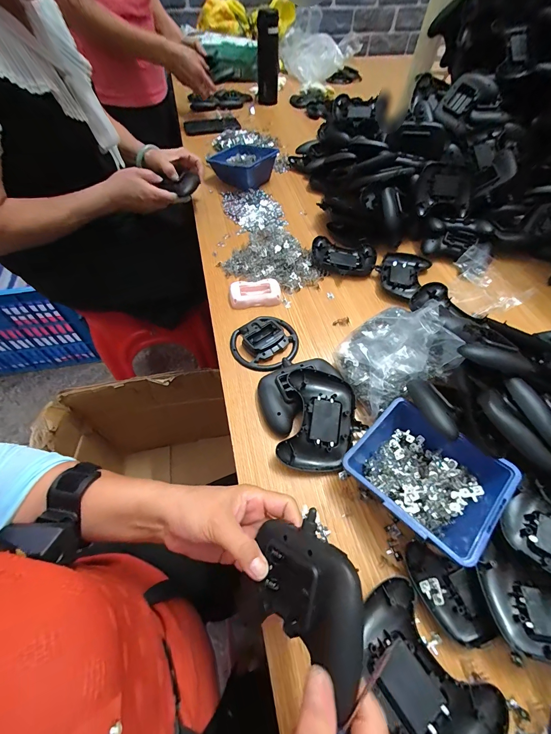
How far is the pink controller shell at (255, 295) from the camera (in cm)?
51.9
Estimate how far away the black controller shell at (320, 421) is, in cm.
38.4
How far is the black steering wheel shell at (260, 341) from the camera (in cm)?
46.7
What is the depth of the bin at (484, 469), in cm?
33.7
